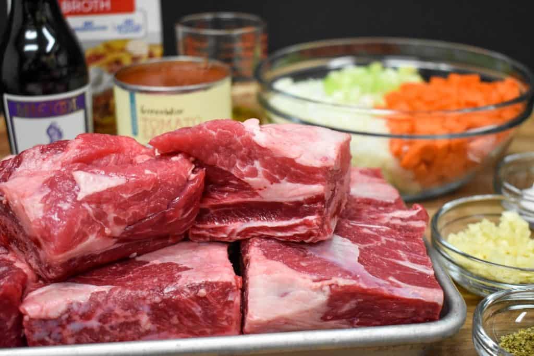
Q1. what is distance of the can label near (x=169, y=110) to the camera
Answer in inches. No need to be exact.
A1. around 20 in

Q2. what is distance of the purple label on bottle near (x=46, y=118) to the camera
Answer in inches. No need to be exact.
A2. around 20 in

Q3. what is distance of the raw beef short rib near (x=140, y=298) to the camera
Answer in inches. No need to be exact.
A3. around 15 in

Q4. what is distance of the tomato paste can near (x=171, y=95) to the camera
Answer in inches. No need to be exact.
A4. around 20 in

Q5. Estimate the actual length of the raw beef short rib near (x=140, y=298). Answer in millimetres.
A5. around 96 mm

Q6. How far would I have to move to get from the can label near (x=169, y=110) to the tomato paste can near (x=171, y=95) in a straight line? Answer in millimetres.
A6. around 9 mm

